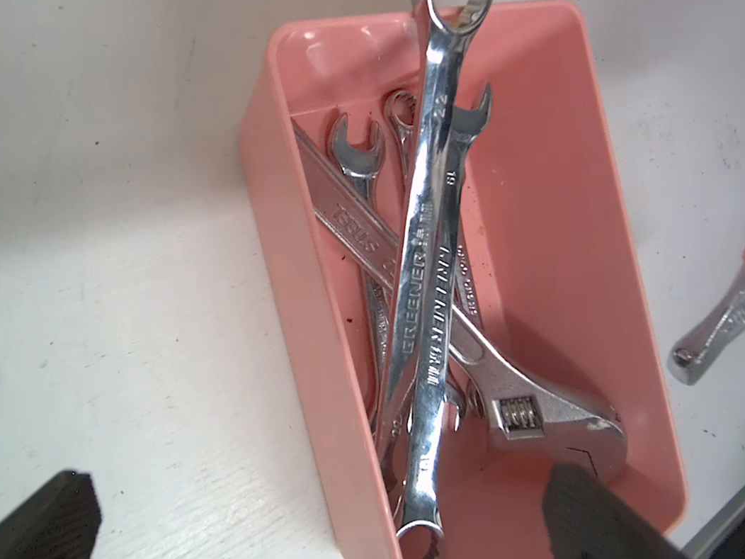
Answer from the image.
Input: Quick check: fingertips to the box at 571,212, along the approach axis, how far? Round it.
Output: 16 cm
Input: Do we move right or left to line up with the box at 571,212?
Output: right
